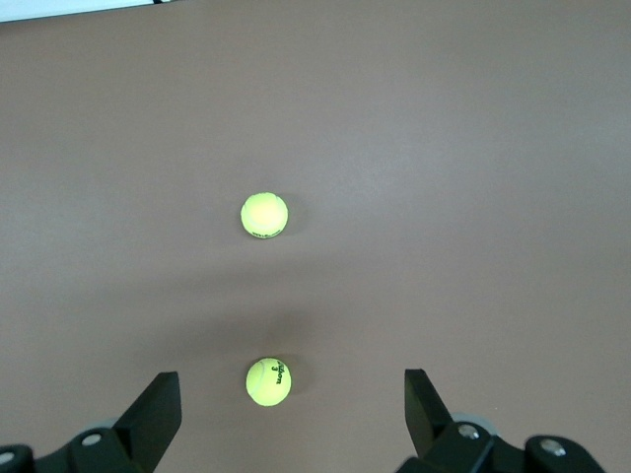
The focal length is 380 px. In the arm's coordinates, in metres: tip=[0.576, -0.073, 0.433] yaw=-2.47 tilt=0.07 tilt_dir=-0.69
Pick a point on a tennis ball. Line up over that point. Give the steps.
Tennis ball: at (268, 381)
Going straight down, the gripper lands at: (312, 263)
Error right in the picture ~ -0.064 m
Error up in the picture ~ -0.165 m
Picture right, in the arm's axes = (cos(yaw), sin(yaw)) = (cos(-2.47), sin(-2.47)) = (-0.783, -0.622)
Picture up, in the arm's axes = (-sin(yaw), cos(yaw)) = (0.622, -0.783)
Move = error right * picture right + error up * picture up = -0.064 * (-0.783, -0.622) + (-0.165) * (0.622, -0.783) = (-0.053, 0.169) m
Target = tip + move = (0.576, -0.073) + (-0.053, 0.169) = (0.523, 0.096) m
Length of the move = sqrt((-0.053)**2 + 0.169**2) = 0.177 m
Already lined up (within 0.02 m)? 0.177 >= 0.02, so no
